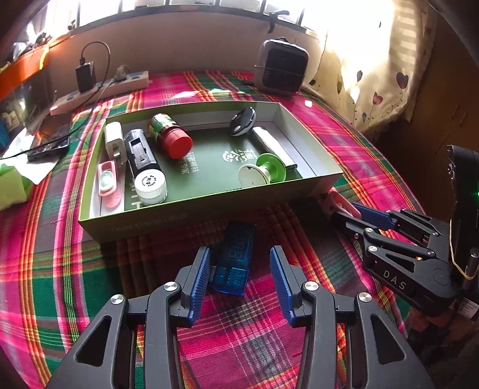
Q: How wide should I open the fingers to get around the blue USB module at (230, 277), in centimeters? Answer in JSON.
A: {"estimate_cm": 2.2}
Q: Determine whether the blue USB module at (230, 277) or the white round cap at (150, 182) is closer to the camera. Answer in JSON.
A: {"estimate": "blue USB module"}
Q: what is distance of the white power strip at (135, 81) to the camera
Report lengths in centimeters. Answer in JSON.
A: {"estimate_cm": 28.3}
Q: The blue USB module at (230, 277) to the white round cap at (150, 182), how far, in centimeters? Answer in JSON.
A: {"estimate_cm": 9.6}
